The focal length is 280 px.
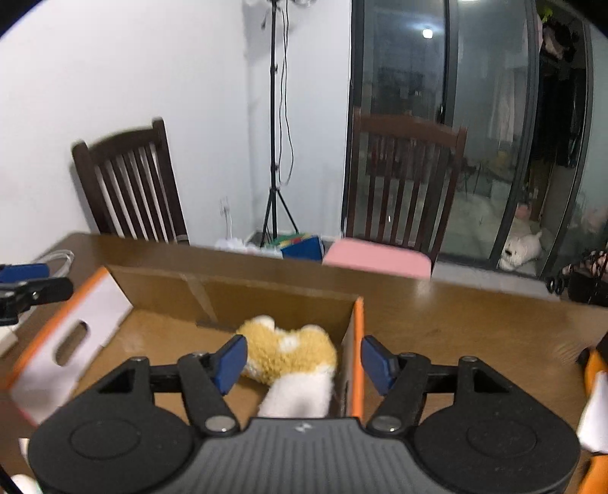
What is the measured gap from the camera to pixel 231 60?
1156 millimetres

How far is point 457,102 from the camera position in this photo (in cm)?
127.4

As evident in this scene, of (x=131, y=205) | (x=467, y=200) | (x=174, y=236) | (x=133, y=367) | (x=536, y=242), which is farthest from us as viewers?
(x=536, y=242)

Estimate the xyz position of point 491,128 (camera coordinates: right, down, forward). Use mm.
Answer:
(1170, -912, 1300)

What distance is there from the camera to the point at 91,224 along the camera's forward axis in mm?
649

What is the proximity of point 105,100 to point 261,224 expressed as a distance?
141.8 cm

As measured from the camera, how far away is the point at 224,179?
1430mm

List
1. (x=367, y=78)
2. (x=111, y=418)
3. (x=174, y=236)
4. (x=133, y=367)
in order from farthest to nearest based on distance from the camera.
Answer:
(x=367, y=78), (x=174, y=236), (x=133, y=367), (x=111, y=418)

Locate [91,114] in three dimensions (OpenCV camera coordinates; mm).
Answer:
(-610, -456, 532)

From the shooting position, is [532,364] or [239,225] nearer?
[532,364]

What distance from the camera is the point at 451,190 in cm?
83.2

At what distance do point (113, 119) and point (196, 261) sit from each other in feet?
2.09

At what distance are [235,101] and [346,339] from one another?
1532 mm

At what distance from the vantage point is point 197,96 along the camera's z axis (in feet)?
3.30

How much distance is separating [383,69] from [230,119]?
0.94 m

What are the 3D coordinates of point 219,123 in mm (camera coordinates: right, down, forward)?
(-434, -770, 1242)

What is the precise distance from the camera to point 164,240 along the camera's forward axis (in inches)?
36.37

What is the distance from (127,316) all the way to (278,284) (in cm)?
22.6

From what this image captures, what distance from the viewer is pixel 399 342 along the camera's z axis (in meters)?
0.32

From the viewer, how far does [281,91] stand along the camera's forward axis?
1376mm

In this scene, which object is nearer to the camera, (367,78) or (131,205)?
(131,205)

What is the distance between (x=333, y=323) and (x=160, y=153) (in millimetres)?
901

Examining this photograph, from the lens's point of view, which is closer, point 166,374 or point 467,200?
point 166,374
